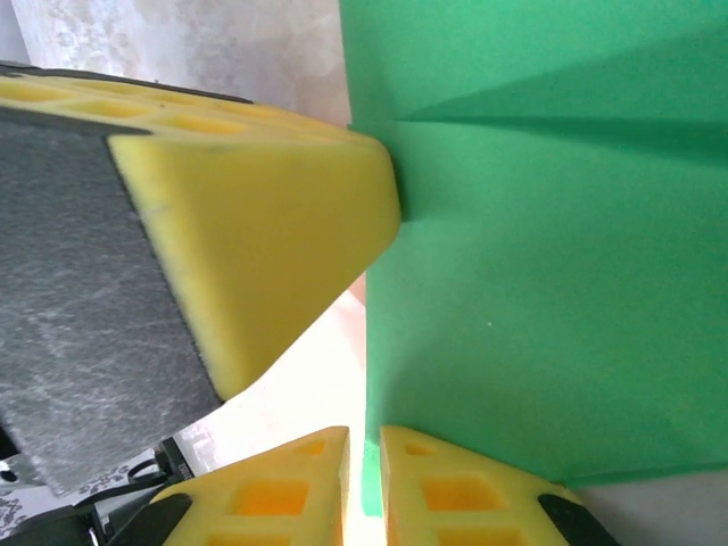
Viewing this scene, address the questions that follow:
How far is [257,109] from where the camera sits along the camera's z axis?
0.079m

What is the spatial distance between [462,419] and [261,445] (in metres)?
0.136

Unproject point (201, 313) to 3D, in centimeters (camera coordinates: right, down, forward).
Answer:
(-1.7, 0.4, 4.6)

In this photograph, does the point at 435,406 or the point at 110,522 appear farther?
the point at 110,522

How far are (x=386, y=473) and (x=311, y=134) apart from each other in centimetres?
5.8

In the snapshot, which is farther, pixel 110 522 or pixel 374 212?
pixel 110 522

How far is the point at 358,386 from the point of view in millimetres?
109

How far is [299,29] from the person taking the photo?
85mm

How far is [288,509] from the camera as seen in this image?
71mm

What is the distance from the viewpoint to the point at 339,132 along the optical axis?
0.235 feet

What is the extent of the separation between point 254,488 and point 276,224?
4.4 centimetres

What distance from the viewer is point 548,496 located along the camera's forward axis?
0.062 m

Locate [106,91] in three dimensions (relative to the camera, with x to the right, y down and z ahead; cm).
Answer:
(-3.8, -2.8, 6.6)

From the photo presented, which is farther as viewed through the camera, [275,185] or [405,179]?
[405,179]

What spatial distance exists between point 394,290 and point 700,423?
0.049 metres

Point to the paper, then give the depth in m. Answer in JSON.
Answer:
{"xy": [546, 286], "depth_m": 0.059}

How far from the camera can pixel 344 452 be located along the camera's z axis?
0.079 m

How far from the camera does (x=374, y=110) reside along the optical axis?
0.246 feet
